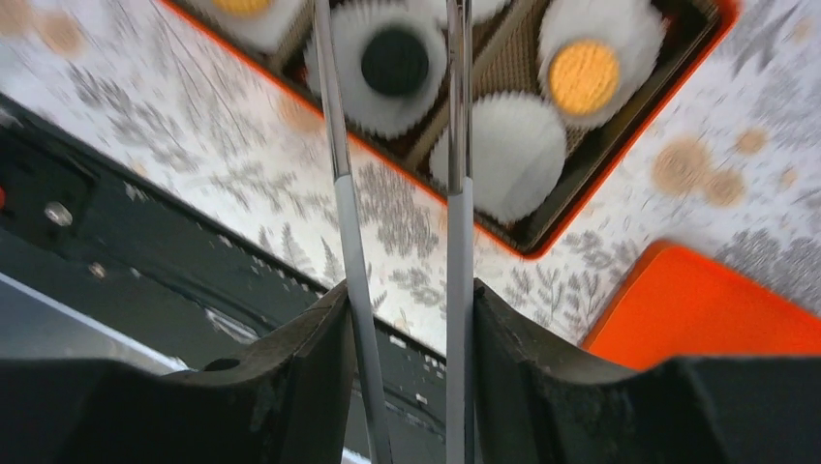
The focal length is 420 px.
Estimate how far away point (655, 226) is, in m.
0.335
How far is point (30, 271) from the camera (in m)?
0.331
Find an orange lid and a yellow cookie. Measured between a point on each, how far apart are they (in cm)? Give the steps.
Orange lid: at (688, 308), depth ≈ 34.7 cm
Yellow cookie: at (583, 74), depth ≈ 28.8 cm
Difference across the image ≈ 20.6 cm
Depth difference = 34.7 − 28.8 = 5.9 cm
Straight-line distance = √(difference across the image² + depth difference²) = √(20.6² + 5.9²) = 21.4 cm
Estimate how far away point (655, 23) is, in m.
0.281
